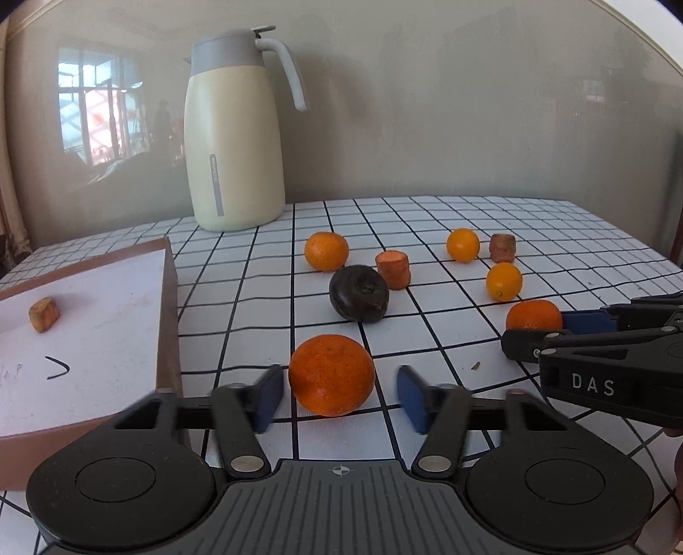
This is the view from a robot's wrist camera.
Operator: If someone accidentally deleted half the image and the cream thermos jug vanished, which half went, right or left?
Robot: left
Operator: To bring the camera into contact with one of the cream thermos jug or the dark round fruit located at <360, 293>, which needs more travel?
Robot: the cream thermos jug
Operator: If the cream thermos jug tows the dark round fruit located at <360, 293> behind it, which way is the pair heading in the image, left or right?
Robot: left
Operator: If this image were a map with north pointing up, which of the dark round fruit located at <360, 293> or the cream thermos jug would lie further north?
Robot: the cream thermos jug
